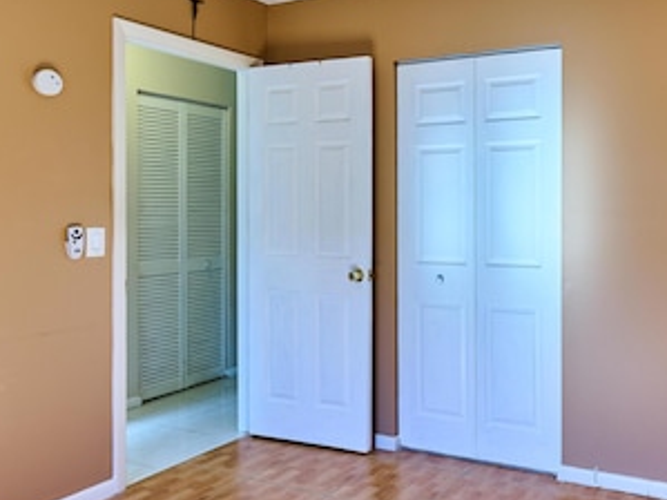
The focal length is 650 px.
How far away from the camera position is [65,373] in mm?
3134

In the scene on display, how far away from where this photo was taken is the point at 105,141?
3.21 m

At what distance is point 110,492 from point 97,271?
1.00 m

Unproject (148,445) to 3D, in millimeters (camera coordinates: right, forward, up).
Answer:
(-963, 3994, -1061)

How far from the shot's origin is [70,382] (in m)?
3.15

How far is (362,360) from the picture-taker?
3.58m

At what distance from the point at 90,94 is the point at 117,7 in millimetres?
440

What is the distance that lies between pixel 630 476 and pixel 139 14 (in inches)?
124

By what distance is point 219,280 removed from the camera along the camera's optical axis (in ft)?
17.5

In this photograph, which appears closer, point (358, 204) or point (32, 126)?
point (32, 126)

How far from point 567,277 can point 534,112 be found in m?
0.82

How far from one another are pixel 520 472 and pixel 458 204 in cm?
137

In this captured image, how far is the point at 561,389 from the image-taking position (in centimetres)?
304

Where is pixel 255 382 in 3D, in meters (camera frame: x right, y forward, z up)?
(-0.40, 3.99, -0.75)

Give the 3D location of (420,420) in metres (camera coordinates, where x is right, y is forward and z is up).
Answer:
(0.49, 3.55, -0.90)

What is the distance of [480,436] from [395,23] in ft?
7.30

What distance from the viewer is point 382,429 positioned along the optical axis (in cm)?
366

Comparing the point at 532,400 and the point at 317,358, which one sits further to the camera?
the point at 317,358

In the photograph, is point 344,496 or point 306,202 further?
point 306,202

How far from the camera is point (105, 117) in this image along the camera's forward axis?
3.20 m

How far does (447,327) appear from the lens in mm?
3410
